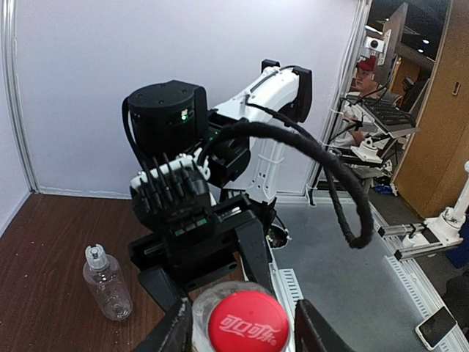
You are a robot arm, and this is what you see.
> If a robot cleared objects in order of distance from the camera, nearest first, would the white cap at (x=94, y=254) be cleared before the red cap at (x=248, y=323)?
No
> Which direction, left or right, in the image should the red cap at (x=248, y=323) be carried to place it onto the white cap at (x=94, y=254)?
Left
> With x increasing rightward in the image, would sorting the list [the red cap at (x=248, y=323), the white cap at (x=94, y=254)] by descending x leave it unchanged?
Yes
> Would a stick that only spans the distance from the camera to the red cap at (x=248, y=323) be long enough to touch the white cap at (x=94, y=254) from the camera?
No
